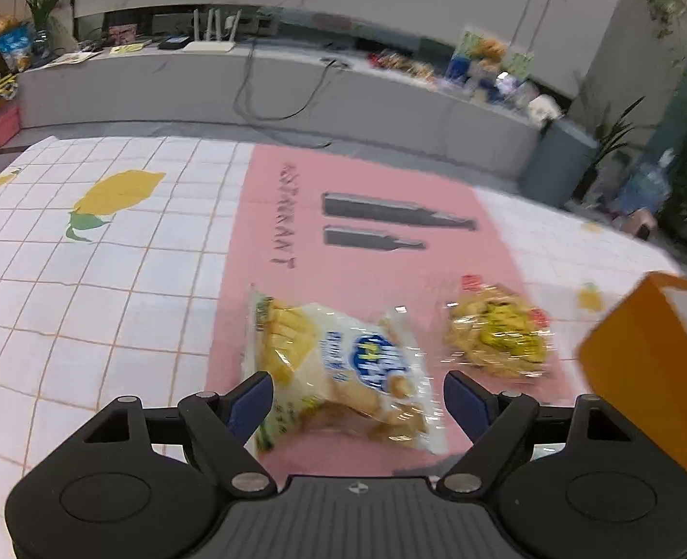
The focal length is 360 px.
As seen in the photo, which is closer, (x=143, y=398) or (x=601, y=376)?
(x=143, y=398)

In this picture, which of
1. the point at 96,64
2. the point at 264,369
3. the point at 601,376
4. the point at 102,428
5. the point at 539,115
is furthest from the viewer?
the point at 539,115

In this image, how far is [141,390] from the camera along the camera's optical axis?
0.19m

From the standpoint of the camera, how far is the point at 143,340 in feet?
0.70

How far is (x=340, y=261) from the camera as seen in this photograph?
302mm

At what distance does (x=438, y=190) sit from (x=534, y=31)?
59.52 inches

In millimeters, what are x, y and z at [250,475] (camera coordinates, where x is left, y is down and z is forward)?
(19, 38, 62)

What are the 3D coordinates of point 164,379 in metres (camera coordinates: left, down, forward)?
(0.113, 0.061, 0.200)

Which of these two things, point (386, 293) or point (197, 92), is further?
point (197, 92)

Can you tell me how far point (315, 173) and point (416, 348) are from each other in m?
0.24

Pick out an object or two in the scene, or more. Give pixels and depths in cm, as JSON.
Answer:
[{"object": "crinkly biscuit bag", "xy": [342, 370], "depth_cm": 18.8}]

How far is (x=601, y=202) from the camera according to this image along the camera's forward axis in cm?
169.0

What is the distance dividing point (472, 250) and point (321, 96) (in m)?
1.13

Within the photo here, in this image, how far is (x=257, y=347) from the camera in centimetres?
19.5

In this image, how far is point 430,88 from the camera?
4.088 ft

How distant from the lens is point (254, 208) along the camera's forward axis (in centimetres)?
32.8

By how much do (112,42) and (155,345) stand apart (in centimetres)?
172.9

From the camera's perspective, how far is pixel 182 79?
1.12m
